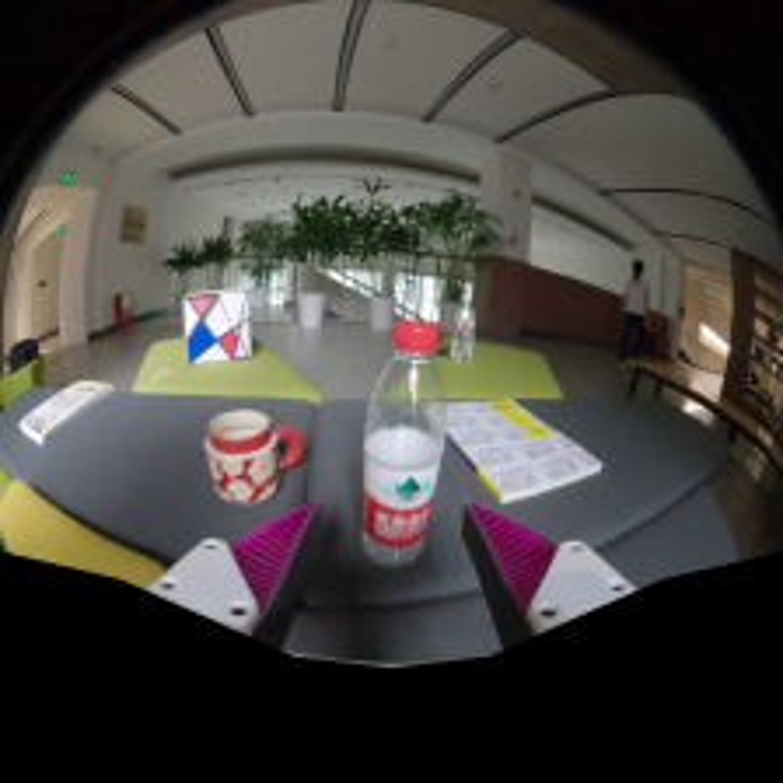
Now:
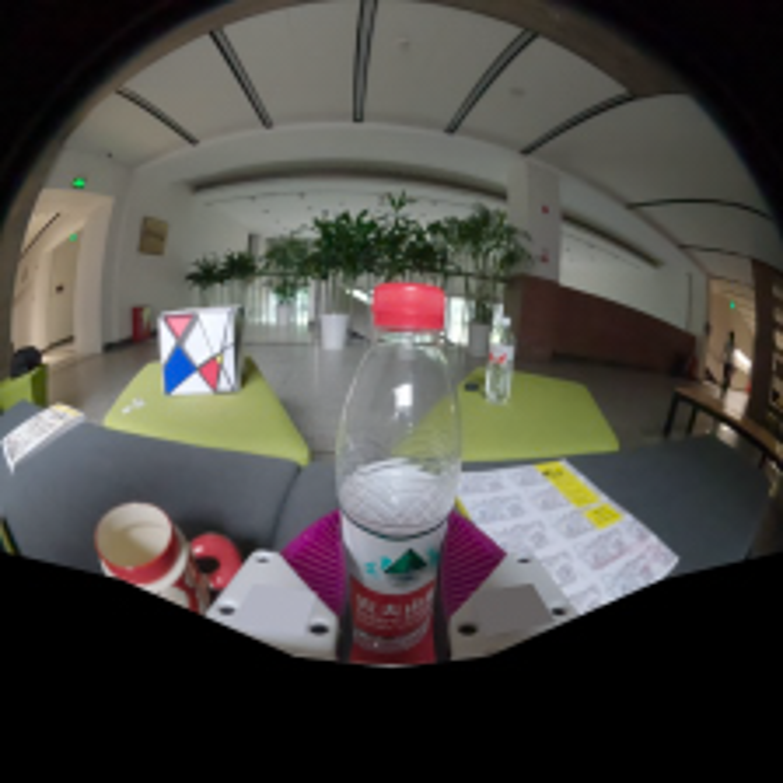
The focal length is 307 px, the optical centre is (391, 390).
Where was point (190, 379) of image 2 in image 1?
[211, 349]
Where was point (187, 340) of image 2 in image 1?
[208, 317]
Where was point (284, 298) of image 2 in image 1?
[260, 280]
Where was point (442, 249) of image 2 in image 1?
[414, 232]
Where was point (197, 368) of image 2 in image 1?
[217, 340]
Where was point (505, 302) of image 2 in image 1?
[475, 281]
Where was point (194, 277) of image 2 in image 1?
[172, 263]
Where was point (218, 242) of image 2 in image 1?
[195, 228]
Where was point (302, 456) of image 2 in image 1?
[317, 398]
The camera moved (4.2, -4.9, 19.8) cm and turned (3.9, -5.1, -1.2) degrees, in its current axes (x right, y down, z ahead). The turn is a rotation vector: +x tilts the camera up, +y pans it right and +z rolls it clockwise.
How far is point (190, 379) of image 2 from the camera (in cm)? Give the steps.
In image 1: (211, 349)
Lens distortion: too large to triangulate
Depth by eye ≈ 65.0 cm
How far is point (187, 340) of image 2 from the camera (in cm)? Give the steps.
In image 1: (208, 317)
Lens distortion: too large to triangulate
Depth by eye ≈ 62.1 cm
